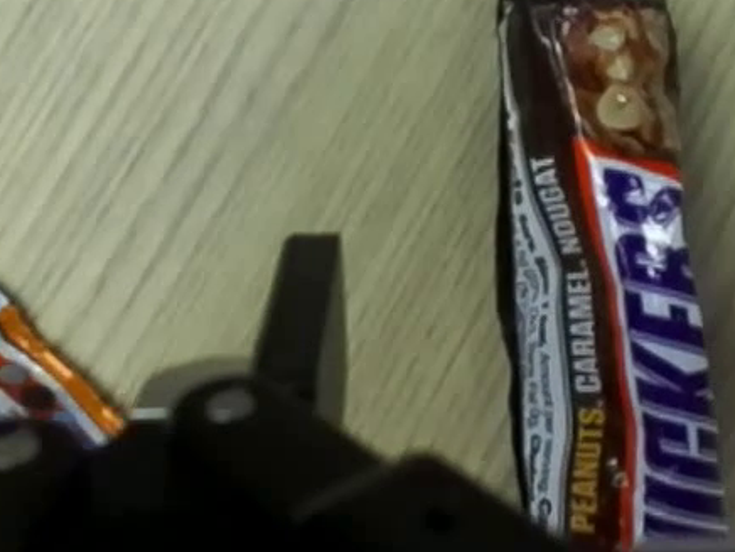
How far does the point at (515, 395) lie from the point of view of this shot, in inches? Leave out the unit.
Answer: 8.5
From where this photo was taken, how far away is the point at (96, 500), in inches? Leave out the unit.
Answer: 4.5
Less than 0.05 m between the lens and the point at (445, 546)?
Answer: No
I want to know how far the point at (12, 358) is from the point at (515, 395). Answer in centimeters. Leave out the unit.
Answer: 8.7
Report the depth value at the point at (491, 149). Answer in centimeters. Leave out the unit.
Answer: 22.6
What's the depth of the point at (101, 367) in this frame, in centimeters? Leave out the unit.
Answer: 23.1
